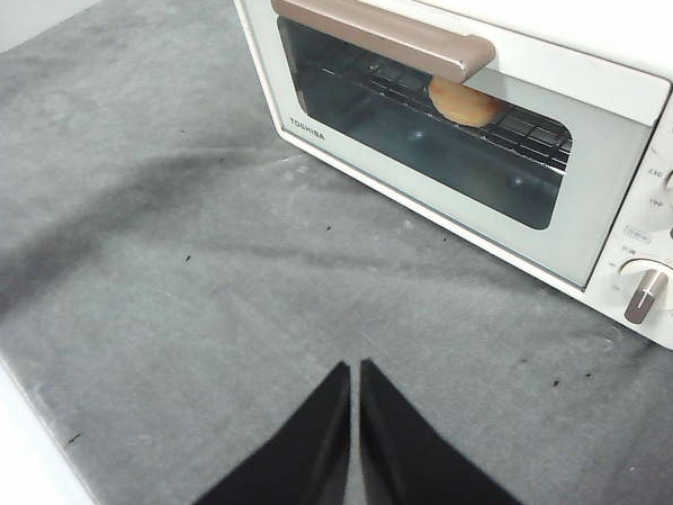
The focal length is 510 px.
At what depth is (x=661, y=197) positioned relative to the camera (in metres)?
0.242

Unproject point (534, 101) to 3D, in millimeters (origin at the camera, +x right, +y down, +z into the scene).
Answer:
(103, -79, 263)

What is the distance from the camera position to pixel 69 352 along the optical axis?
0.414 m

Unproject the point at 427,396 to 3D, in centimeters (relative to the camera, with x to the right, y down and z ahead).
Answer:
(6.2, 9.9, 34.7)

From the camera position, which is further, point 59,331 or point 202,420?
point 59,331

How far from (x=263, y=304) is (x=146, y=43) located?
1.539ft

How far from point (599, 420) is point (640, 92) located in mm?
208

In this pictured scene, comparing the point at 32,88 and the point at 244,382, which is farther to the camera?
the point at 32,88

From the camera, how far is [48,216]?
51.5cm

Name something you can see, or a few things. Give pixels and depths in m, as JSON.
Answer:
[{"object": "grey table mat", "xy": [209, 279], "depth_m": 0.438}]

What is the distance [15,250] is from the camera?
1.620 ft

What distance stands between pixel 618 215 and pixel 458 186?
0.391 ft

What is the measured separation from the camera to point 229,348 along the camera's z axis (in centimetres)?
39.4

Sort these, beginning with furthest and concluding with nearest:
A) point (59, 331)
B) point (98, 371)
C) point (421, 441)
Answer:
point (59, 331) > point (98, 371) > point (421, 441)

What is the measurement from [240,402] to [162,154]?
0.303 metres

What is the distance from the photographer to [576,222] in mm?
298

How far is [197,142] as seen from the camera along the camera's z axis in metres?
0.552

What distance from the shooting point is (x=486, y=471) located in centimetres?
31.3
